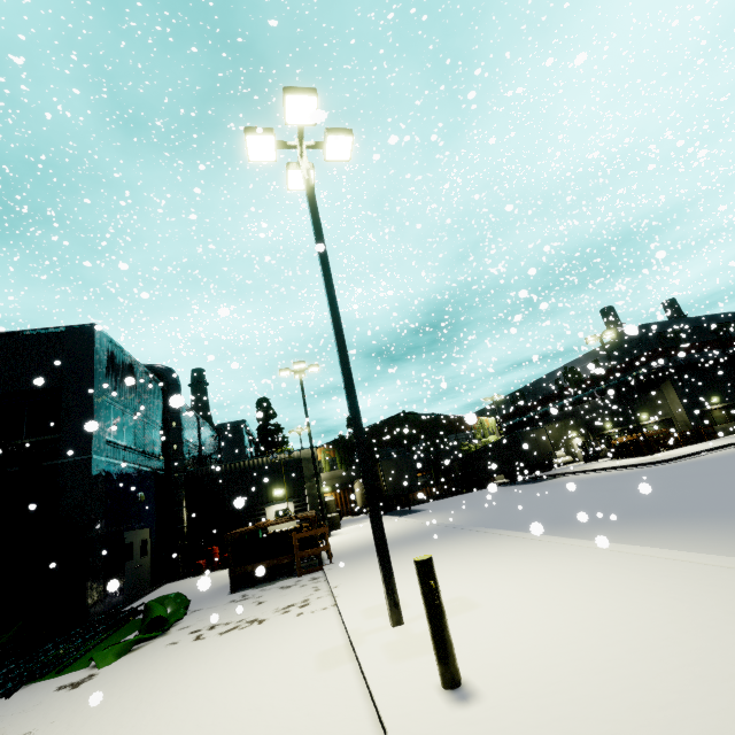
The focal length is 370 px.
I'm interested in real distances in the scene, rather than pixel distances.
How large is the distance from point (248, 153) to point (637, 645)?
1046 centimetres

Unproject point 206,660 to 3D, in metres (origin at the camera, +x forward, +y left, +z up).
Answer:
(6.25, 2.74, -4.99)

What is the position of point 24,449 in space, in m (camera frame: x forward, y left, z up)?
(11.36, 10.60, -2.54)

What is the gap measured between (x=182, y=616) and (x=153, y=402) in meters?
12.9

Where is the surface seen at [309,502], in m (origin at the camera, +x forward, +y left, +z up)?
(20.55, 3.24, -7.54)

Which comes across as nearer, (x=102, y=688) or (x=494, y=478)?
(x=102, y=688)

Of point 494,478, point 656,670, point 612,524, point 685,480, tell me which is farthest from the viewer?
point 494,478

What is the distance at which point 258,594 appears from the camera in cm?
1054

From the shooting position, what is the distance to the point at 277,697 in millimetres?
4473

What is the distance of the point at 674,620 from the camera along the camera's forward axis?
12.9ft

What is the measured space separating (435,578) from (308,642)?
11.7 feet

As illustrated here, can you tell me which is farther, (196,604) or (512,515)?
(512,515)

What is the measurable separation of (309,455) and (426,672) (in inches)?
708

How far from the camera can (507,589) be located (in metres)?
5.97

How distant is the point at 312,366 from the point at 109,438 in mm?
11030

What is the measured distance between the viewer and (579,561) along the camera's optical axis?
662 cm

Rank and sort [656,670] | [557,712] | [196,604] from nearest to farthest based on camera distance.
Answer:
[557,712]
[656,670]
[196,604]

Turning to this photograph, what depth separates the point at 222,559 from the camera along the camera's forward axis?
1775 centimetres

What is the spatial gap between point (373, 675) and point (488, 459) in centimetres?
3387

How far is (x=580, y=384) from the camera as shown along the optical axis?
137ft

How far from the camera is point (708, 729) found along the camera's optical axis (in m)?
2.46

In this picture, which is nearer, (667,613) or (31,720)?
(667,613)

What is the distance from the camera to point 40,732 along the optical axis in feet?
16.3
